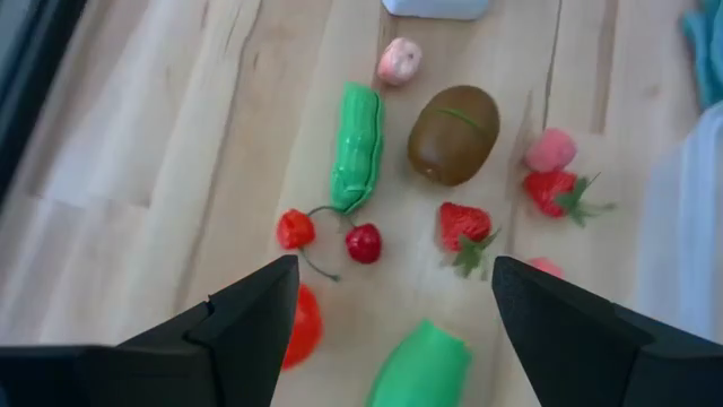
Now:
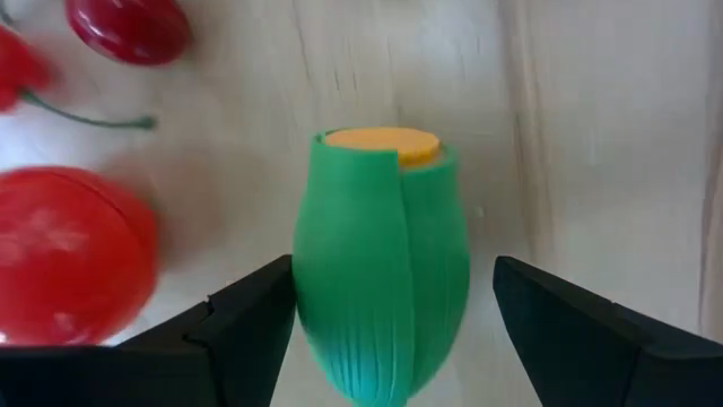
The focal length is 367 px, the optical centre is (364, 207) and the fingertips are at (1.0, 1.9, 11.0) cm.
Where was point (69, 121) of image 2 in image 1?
[306, 262]
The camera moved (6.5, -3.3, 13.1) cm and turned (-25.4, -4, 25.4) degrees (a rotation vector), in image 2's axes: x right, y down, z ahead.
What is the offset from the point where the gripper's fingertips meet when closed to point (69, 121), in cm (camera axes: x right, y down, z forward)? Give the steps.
Same point in image 1: (306, 262)
Lens distortion: small
Corrected for the turn = (306, 262) rotated by (25.4, 4, -25.4) degrees = (324, 116)
Parallax in x = 324 − 69 = 255 px
Pixels from centre = 324 − 364 = -40 px
Depth = (focal length × move right − pixels from centre × move ahead) / parallax = (367 × 6.5 − (-40) × 13.1) / 255 = (2385.5 − (-524)) / 255 = 2909.5 / 255 = 11.4 cm
Right of the camera = (x − centre x) × depth / focal length = (69 − 364) × 11.4 / 367 = -9.2 cm
Down from the camera = (y − centre y) × depth / focal length = (121 − 207) × 11.4 / 367 = -2.7 cm
From the fingertips = (right, down, depth) − fingertips = (-9.2, -2.7, 11.4) − (1.0, 1.9, 11.0) = (-10.2, -4.6, 0.4) cm
Between the fingers? no
